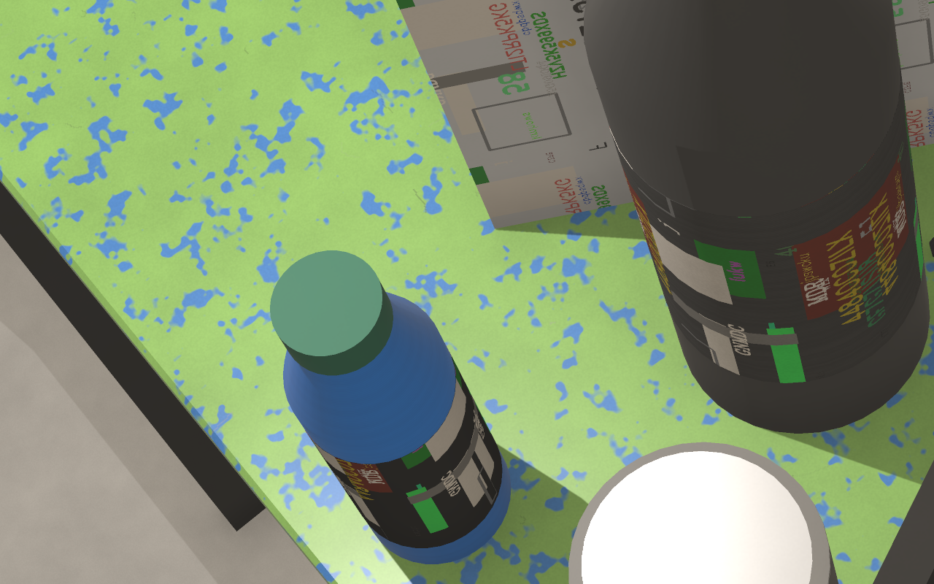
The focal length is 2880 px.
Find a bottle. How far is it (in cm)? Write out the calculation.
Position in the image: (388, 409)
Opposite edges: (314, 444), (457, 368)
Size in the image = √((457 - 314)² + (444 - 368)²) = 162 px
True size ≈ 4.4 cm
Depth = focal length × true size / size in the image = 2880 × 4.4 / 162 = 78.2 cm
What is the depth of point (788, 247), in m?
0.743
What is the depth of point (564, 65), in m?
0.819
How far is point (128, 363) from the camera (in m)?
1.487
